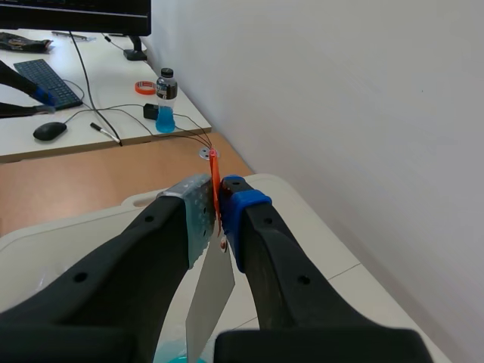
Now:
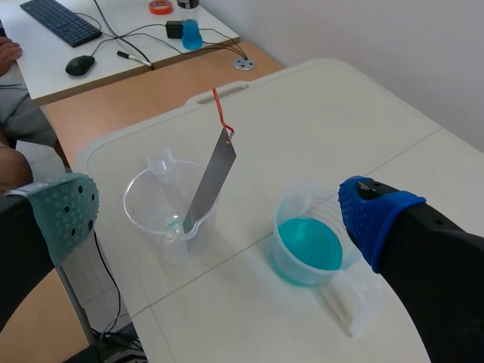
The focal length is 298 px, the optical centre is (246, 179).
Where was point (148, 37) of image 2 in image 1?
[125, 114]
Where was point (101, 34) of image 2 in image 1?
[81, 104]
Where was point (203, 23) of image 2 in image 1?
[180, 110]
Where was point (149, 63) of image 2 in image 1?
[118, 140]
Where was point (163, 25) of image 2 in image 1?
[142, 106]
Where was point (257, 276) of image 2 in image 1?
out of view
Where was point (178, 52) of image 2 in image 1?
[149, 133]
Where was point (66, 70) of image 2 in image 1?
[34, 134]
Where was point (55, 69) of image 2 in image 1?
[23, 131]
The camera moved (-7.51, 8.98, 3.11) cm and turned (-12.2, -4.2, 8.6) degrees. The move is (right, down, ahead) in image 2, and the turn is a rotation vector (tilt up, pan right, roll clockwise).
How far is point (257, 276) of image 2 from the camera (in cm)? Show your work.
Match in image 1: out of view, so can't triangulate
Depth by eye ~ 33.8 cm
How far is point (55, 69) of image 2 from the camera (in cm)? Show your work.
Match in image 1: (23, 131)
Lens distortion: too large to triangulate
Depth by eye ~ 88.5 cm
